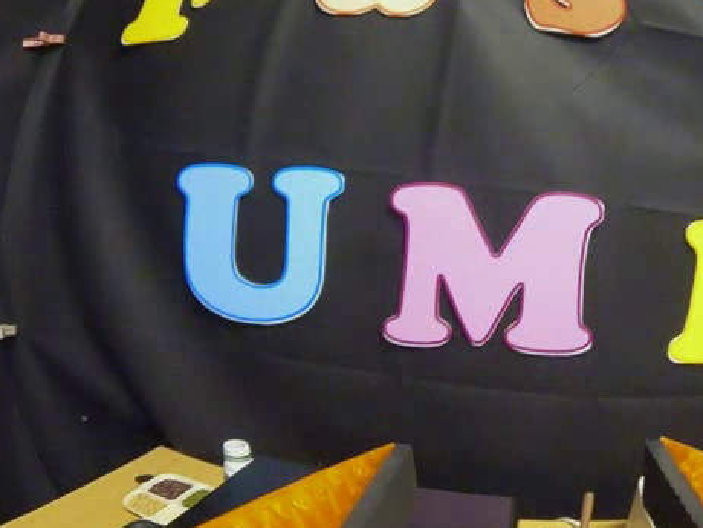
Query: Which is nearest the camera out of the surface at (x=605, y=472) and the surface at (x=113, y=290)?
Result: The surface at (x=605, y=472).
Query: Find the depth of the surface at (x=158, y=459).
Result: 0.962 metres.
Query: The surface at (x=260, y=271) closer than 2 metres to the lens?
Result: Yes.
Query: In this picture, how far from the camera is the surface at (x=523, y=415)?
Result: 0.806 metres.
